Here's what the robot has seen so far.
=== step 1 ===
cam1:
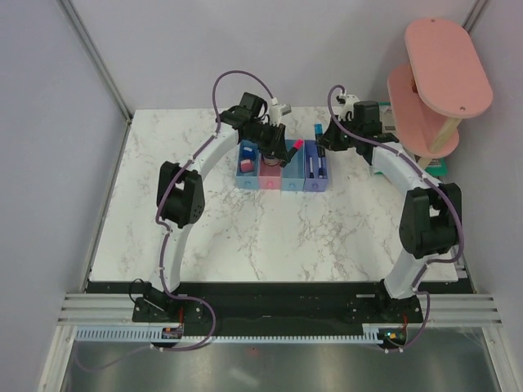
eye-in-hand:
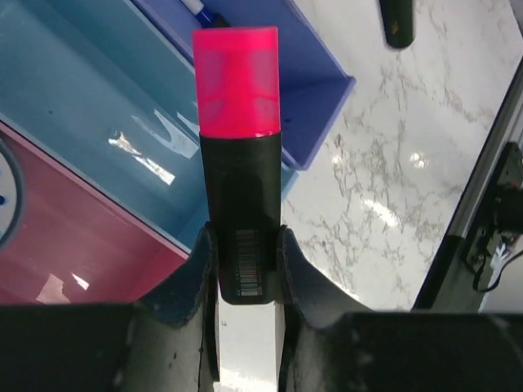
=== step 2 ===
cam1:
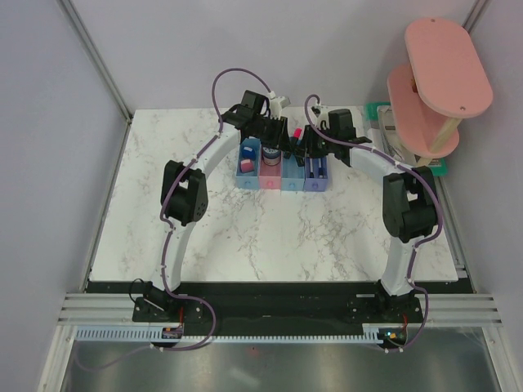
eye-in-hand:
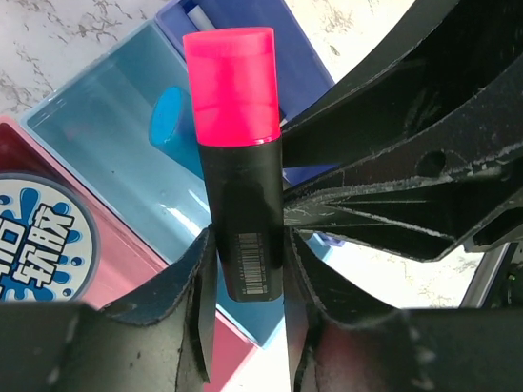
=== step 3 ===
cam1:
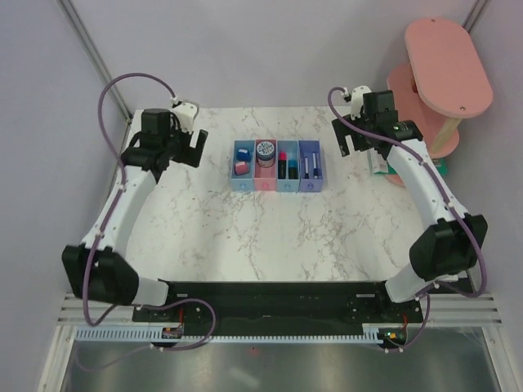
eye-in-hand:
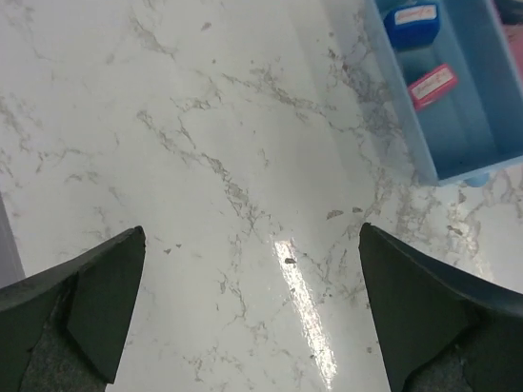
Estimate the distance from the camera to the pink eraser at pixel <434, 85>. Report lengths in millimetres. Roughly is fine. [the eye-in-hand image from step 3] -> 287 millimetres from the camera.
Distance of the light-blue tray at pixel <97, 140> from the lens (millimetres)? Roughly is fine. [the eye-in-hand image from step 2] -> I'd say 221 millimetres.
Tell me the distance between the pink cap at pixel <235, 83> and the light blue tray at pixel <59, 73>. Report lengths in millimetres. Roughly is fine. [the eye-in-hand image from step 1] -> Roughly 148 millimetres.
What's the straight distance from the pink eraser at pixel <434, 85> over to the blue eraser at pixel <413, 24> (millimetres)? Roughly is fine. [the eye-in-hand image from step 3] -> They're about 51 millimetres apart.
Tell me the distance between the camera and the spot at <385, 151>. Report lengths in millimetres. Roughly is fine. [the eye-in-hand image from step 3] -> Close to 347 millimetres.
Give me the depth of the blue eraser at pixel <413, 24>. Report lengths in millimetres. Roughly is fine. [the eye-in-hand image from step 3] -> The depth is 290 millimetres.
